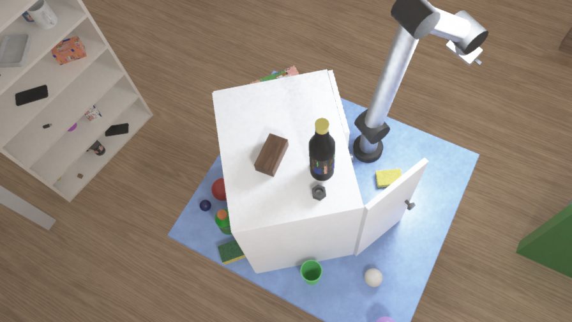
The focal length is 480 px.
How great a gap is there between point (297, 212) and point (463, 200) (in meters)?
1.711

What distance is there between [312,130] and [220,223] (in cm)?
48.6

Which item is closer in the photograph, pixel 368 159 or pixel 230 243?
pixel 230 243

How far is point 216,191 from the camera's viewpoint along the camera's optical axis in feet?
5.261

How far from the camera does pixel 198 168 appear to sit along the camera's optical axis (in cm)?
277.0

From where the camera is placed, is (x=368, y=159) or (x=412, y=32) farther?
(x=368, y=159)

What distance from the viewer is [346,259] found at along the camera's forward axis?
1544 mm

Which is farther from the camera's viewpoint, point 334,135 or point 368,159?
point 368,159

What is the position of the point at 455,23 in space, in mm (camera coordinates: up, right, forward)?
(342, 424, 1196)

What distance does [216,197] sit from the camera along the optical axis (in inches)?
63.57

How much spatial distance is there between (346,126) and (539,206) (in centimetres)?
179.1

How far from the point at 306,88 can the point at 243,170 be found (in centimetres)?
28.7

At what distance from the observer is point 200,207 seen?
1.620 meters

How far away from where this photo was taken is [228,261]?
154.2 centimetres

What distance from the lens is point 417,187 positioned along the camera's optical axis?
163.0 cm

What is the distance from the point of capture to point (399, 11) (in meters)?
1.123

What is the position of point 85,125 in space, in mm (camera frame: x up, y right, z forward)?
(197, -1115, 2666)

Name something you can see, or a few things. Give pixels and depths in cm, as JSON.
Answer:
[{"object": "ball", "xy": [373, 277], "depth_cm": 145.8}, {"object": "sponge", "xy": [387, 177], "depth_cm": 162.2}, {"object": "block", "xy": [271, 154], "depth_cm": 117.5}]
